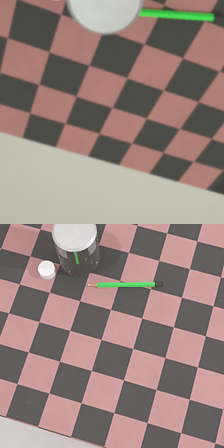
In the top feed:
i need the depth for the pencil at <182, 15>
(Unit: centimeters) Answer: 46.9
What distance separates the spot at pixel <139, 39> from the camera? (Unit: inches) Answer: 19.7
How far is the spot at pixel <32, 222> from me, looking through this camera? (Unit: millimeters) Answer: 2004
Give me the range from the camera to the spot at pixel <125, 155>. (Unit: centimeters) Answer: 63.8
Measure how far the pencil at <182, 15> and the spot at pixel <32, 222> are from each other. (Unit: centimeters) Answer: 178.1
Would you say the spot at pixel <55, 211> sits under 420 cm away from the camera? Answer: Yes
